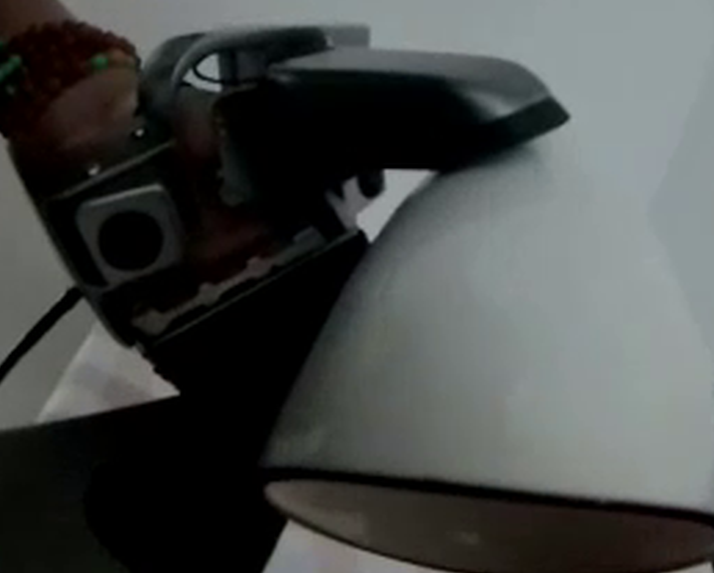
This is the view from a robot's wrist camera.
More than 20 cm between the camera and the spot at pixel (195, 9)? yes
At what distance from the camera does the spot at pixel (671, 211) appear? 55.9 cm
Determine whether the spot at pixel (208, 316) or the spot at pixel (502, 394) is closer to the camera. the spot at pixel (502, 394)
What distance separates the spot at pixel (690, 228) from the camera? 51.8 cm
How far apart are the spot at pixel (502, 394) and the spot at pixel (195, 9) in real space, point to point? 52.1 cm
